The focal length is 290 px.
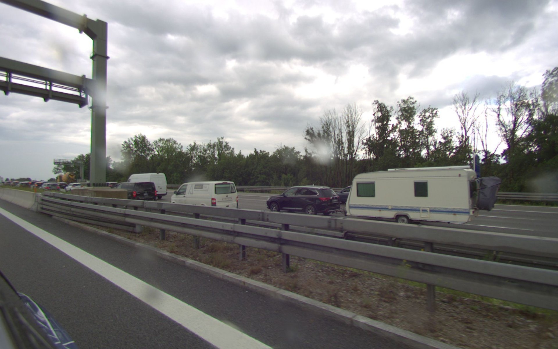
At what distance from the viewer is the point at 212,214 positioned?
12230mm

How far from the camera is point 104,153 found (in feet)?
49.3

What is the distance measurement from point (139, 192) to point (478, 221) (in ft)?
67.0

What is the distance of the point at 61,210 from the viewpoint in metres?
10.4

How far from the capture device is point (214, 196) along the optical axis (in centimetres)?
1481

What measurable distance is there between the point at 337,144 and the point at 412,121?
19137 millimetres

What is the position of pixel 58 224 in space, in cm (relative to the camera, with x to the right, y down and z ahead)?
(-720, 164, 966)

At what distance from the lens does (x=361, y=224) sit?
13.8 meters

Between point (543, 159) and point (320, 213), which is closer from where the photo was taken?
point (320, 213)

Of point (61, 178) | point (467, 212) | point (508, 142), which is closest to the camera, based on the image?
point (467, 212)

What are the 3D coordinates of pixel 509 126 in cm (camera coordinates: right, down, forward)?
(3963, -768, 4901)

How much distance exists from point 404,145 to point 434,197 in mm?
55412

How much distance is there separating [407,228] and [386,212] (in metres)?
1.04

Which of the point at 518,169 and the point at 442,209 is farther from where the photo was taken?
the point at 518,169

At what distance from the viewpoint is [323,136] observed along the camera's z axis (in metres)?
74.9

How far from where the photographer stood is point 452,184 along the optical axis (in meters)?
11.1

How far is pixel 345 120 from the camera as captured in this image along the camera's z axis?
6148cm

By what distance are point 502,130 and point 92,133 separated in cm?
5517

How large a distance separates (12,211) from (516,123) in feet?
191

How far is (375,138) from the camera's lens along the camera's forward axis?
64.2m

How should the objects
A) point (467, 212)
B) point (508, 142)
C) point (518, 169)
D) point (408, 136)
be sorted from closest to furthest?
point (467, 212), point (518, 169), point (508, 142), point (408, 136)

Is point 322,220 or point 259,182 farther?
point 259,182

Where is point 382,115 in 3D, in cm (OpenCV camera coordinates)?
(2326, -1206, 6239)
